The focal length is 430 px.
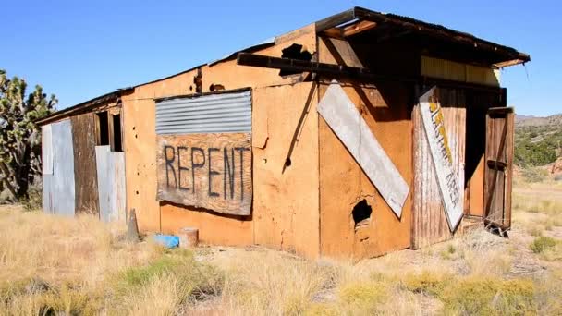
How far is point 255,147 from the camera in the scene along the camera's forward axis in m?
7.17

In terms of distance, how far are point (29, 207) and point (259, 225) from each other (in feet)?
39.1

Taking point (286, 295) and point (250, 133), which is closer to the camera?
point (286, 295)

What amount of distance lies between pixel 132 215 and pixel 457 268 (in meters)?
6.29

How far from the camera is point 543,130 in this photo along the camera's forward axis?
51.6 m

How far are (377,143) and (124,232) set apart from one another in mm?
5975

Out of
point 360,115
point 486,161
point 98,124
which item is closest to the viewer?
point 360,115

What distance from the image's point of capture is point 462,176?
343 inches

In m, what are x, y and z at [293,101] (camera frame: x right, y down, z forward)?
(0.19, -0.87, 6.48)

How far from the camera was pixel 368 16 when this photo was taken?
18.4 ft

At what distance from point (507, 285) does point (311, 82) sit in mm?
3561

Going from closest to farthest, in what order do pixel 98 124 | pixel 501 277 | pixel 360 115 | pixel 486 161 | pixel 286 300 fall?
pixel 286 300, pixel 501 277, pixel 360 115, pixel 486 161, pixel 98 124

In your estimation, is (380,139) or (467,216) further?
(467,216)

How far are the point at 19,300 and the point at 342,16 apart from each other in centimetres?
511

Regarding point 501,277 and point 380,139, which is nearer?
point 501,277

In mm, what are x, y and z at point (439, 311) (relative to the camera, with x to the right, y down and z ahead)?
(1629, 1581, 4371)

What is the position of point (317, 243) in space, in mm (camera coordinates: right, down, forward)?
(533, 1248, 6207)

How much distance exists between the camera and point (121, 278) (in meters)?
5.45

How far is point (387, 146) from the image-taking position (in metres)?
7.21

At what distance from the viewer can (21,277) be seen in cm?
570

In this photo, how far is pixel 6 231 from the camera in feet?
30.9

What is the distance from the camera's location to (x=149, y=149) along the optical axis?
9.55 metres

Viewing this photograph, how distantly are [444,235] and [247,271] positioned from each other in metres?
4.46
